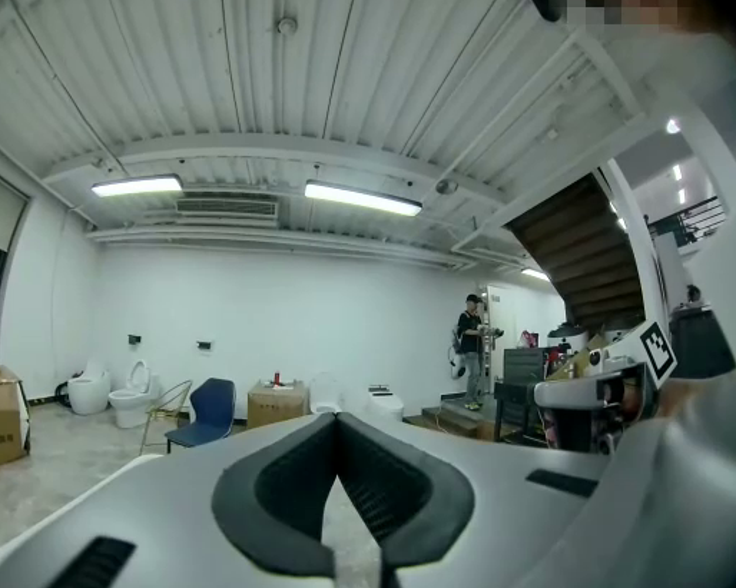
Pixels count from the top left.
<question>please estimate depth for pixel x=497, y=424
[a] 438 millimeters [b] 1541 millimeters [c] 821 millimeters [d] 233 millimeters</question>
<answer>[b] 1541 millimeters</answer>
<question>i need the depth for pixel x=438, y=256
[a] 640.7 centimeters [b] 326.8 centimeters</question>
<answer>[b] 326.8 centimeters</answer>
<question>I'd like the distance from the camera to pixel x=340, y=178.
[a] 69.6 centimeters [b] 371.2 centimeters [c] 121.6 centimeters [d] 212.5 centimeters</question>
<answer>[d] 212.5 centimeters</answer>
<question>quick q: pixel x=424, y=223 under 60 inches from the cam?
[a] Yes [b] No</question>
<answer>[b] No</answer>
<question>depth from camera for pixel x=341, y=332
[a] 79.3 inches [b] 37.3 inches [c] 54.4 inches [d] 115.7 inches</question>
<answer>[d] 115.7 inches</answer>
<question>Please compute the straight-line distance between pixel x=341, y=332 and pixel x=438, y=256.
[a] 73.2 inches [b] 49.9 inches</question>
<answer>[a] 73.2 inches</answer>
